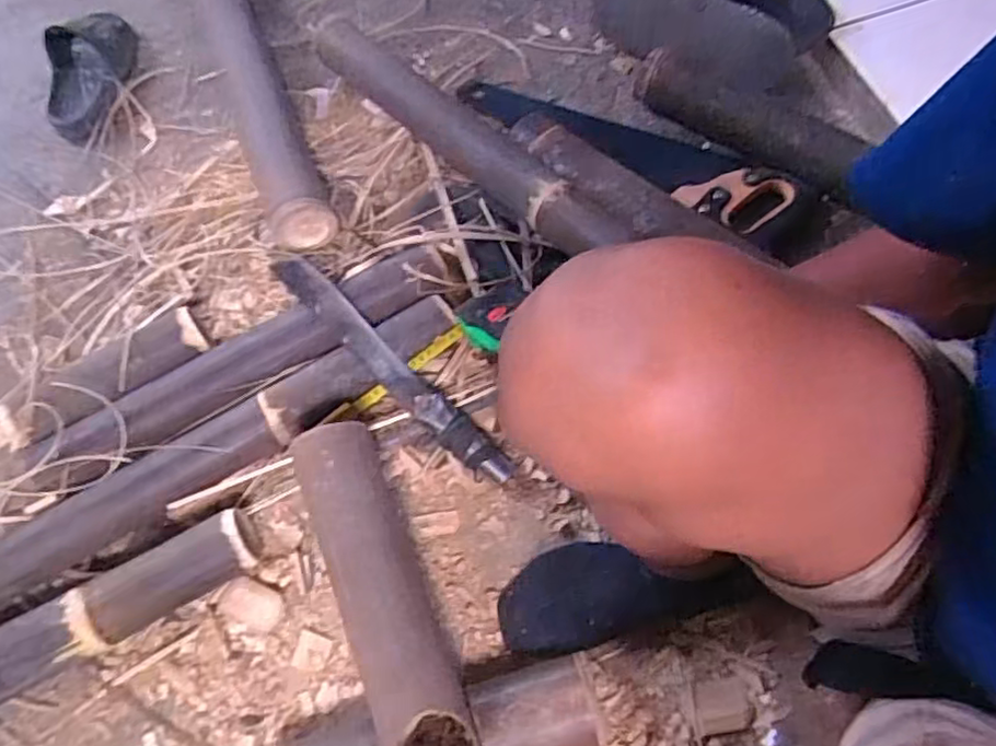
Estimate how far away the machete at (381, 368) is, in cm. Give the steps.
Edge pixels: (279, 259), (507, 481)
Real size ≈ 33.1 cm
Apparent size = √((507 - 279)² + (481 - 259)²) = 318 px
Focal length ≈ 700 px
Distance = focal length · real size / apparent size = 700 · 33.1 / 318 = 72.9 cm
